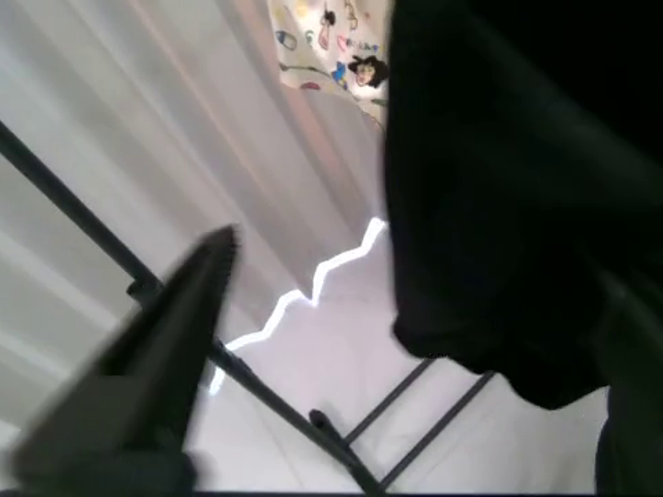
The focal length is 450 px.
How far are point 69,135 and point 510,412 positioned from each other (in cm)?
112.8

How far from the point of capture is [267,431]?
1.18 m

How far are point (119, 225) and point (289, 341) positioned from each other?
57.0 centimetres

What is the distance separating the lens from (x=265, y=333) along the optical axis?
1414 mm

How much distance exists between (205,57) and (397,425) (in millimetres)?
971

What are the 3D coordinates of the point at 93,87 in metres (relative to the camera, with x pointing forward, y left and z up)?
(0.945, 0.488, 0.331)

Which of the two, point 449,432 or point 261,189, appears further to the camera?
point 261,189

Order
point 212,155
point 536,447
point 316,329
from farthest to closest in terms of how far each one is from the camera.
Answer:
1. point 316,329
2. point 212,155
3. point 536,447

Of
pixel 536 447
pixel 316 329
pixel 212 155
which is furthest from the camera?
pixel 316 329

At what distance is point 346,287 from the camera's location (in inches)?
55.60

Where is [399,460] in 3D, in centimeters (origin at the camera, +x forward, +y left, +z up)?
(100.9, -15.8, -48.6)

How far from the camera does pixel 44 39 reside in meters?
0.87

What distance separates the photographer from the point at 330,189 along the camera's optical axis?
54.34 inches

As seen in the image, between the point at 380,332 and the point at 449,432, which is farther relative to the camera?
the point at 380,332

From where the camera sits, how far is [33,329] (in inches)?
43.24

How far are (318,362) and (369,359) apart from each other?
0.500ft

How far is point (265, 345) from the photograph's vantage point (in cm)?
138.0

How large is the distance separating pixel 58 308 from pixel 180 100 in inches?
22.82

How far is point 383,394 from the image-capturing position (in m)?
1.13

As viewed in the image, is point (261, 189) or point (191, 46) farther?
point (261, 189)

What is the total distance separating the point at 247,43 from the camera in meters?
1.07

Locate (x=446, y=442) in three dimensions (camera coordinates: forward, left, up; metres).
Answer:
(0.994, -0.263, -0.441)

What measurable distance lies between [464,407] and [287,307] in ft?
2.13
